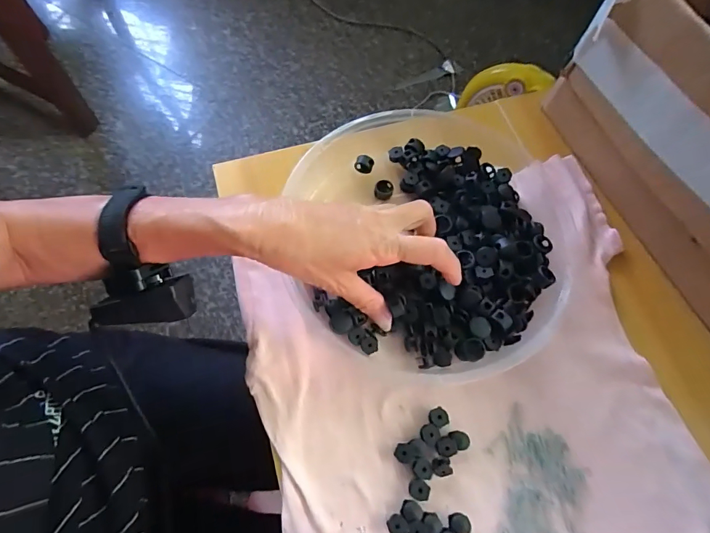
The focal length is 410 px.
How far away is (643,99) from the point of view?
1.094 ft

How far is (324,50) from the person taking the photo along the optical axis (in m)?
1.17

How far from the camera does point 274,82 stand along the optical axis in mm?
1105

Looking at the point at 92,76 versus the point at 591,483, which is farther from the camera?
the point at 92,76

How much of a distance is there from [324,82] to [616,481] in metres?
1.06

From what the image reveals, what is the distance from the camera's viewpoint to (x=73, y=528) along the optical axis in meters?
0.28

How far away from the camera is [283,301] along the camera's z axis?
33.2cm

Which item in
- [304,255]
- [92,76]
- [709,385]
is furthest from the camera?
[92,76]

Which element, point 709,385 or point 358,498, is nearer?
point 358,498

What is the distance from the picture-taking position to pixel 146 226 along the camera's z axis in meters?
0.27

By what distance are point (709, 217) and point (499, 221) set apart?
0.14 meters

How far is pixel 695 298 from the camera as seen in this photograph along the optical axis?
0.36 meters

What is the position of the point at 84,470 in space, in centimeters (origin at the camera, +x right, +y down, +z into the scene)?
(-21.6, 16.2, 30.6)

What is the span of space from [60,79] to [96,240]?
2.807 ft

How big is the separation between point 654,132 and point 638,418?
0.706ft

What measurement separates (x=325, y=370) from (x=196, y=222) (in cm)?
14.9

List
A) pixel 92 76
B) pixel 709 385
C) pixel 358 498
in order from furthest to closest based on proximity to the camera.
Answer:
pixel 92 76, pixel 709 385, pixel 358 498

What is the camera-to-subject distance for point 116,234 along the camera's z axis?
0.27 m

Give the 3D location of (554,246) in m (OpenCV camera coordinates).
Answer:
(0.162, -0.016, 0.358)

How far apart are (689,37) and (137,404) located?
511mm

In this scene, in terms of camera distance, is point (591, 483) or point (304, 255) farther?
point (591, 483)

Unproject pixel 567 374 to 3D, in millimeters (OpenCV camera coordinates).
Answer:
(164, 84, 341)

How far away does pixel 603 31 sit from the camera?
1.114 ft
